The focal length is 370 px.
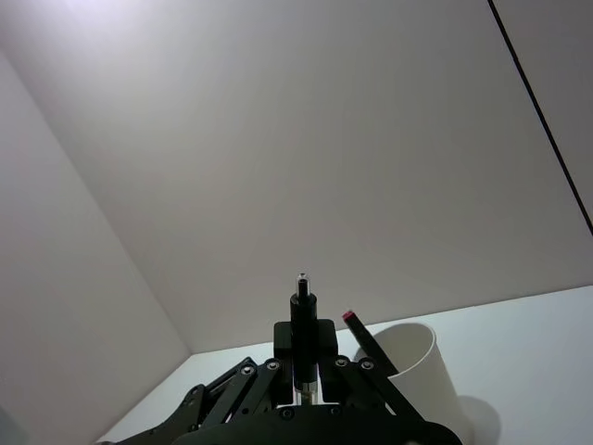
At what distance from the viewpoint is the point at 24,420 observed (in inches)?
27.45

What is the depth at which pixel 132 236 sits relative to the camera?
933 millimetres

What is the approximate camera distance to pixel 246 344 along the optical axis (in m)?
0.89

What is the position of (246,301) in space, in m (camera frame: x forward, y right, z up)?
(0.815, -0.105, -0.176)

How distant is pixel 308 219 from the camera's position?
647mm

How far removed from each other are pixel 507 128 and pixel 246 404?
0.46m

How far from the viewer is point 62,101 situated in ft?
2.77

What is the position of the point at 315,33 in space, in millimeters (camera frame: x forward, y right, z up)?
(509, 30, 265)

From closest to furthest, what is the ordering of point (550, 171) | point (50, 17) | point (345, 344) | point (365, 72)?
1. point (550, 171)
2. point (365, 72)
3. point (345, 344)
4. point (50, 17)

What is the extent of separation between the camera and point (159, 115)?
28.11 inches

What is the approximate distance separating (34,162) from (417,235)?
0.86 metres

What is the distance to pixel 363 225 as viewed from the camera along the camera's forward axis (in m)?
0.60

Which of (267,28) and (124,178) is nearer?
(267,28)

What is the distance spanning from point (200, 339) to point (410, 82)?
0.82 m

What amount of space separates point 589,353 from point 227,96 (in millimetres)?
604

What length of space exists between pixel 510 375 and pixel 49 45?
1.04m

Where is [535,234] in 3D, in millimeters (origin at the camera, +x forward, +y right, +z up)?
(479, 319, -15)

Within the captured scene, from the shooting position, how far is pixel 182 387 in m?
0.83

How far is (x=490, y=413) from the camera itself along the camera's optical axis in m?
0.38

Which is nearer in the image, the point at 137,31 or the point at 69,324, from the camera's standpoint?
the point at 137,31

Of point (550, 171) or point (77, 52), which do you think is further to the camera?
point (77, 52)

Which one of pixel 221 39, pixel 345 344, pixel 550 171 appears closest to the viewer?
pixel 550 171

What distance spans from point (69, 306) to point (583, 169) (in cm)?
96.1
